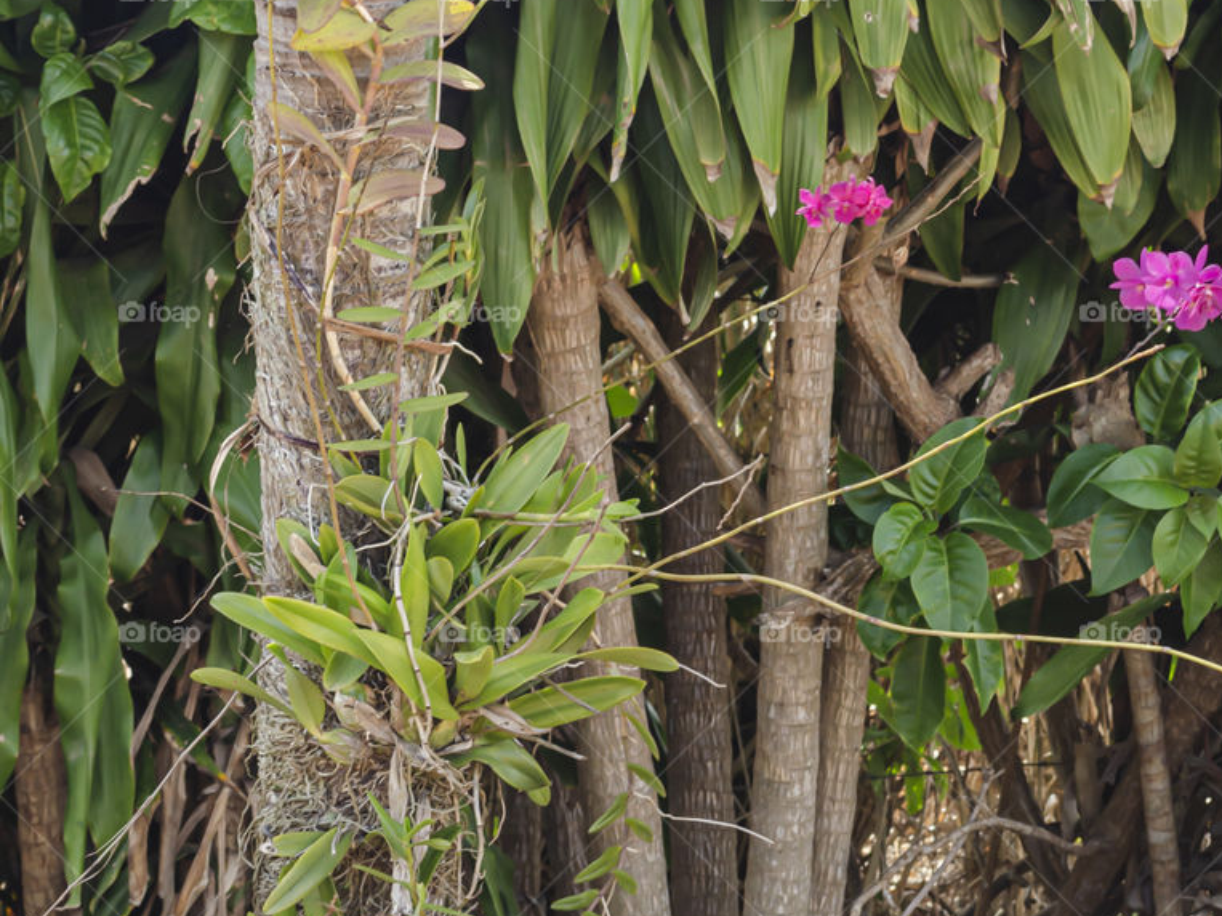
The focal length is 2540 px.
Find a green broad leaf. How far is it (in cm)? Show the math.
Position in the image: (88, 692)
Edges: (68, 471), (80, 873)
Apparent size = √((80 − 68)² + (873 − 471)²) = 402 px
True size ≈ 43.5 cm
Depth = focal length × true size / apparent size = 2540 × 43.5 / 402 = 274.9 cm
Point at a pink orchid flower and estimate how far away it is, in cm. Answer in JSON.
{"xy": [1179, 289], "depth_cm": 264.5}
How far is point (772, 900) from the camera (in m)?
2.98
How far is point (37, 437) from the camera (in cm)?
267.2
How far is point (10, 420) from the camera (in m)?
2.67
